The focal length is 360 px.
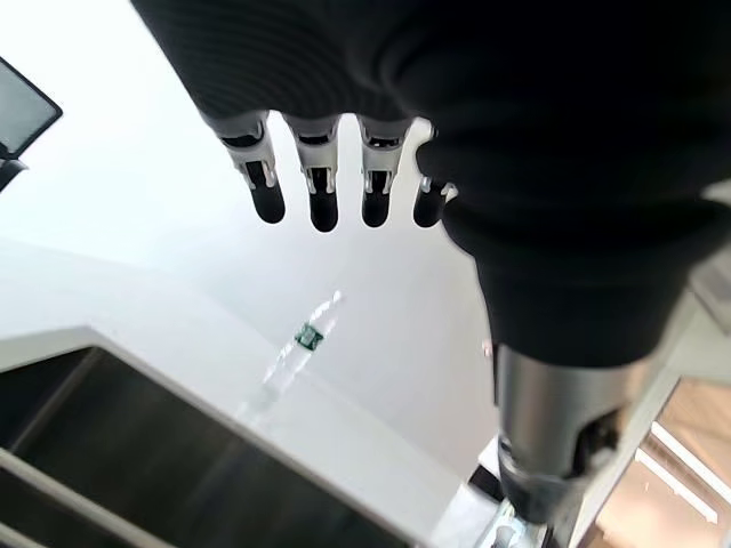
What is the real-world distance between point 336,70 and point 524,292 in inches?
2.31

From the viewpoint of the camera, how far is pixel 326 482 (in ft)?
1.230

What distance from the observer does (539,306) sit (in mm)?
70

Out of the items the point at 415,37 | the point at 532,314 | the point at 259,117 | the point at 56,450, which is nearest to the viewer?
the point at 415,37

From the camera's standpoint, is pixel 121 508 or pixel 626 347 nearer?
pixel 626 347

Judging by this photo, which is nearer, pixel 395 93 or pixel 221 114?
pixel 395 93

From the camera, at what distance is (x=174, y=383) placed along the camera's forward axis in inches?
13.02

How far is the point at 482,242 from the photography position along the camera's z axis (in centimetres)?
6.2

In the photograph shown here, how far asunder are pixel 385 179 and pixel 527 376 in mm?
106

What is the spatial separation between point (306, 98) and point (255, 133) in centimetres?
4.2

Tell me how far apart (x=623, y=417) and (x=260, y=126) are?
0.142 meters

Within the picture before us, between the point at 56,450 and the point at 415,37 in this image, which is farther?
the point at 56,450

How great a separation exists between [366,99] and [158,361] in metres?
0.348

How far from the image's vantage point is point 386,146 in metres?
0.135

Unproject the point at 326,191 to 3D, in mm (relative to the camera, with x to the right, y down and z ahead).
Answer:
(-22, -50, 168)

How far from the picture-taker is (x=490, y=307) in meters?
0.081

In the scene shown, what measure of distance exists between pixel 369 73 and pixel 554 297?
0.172 ft

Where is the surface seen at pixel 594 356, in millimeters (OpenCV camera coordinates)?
(49, 13, 79)

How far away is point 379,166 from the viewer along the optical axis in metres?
0.148

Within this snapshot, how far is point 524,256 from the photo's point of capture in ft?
0.196

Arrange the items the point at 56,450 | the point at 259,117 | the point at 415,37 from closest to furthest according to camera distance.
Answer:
1. the point at 415,37
2. the point at 259,117
3. the point at 56,450

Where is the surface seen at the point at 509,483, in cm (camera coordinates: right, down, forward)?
(5.1, 6.9, 13.2)

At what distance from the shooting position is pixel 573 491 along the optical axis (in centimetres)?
12.0
